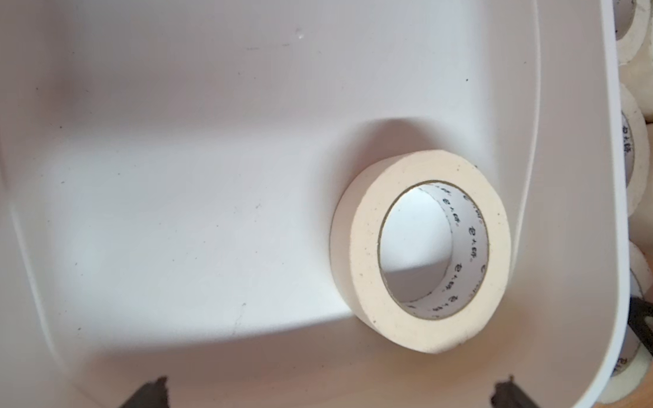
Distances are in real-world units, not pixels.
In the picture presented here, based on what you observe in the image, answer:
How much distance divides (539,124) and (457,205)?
7.7 cm

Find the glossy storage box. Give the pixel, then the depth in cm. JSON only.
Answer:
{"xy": [181, 80], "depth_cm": 23.2}

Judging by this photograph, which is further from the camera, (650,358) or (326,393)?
(650,358)

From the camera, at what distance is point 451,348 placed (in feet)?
0.825

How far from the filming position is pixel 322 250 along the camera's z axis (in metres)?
0.260

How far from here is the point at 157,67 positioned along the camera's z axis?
0.747 feet

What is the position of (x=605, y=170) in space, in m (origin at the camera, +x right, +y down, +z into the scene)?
(0.165, -0.019, 0.236)

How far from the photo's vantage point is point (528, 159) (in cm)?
28.1

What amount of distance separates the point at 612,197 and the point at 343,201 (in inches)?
6.22

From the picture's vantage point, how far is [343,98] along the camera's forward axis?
0.264 metres

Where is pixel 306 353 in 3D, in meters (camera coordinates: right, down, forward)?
(-0.013, 0.087, 0.256)

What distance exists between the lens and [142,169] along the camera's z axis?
0.225 m

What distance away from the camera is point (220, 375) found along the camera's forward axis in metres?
0.238

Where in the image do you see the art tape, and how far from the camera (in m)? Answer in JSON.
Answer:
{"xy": [422, 251], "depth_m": 0.285}

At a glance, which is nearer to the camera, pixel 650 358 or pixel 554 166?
pixel 554 166

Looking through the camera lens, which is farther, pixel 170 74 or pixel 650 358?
pixel 650 358

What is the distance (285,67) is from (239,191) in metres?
0.080

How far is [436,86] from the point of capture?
0.288 metres

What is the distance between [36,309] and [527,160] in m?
0.305
